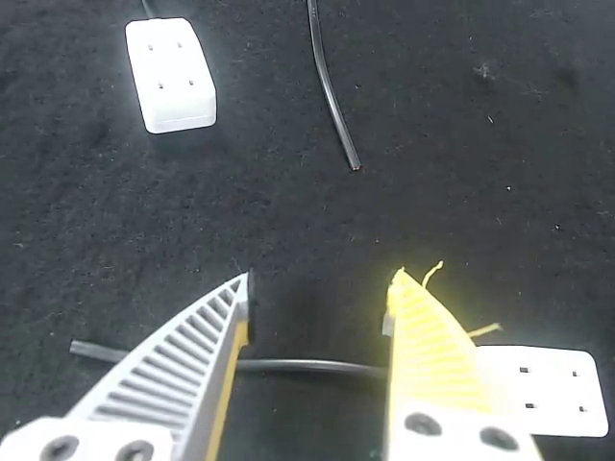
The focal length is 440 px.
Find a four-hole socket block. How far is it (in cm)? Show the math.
Pixel: (170, 75)
Opposite edges: (161, 19), (184, 129)
Size in pixels = √((184 - 161)² + (129 - 19)²) = 112 px
Real size ≈ 4.8 cm
Depth = focal length × real size / size in pixels = 440 × 4.8 / 112 = 18.9 cm
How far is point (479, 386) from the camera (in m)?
0.09
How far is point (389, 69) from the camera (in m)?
0.23
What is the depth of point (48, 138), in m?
0.18
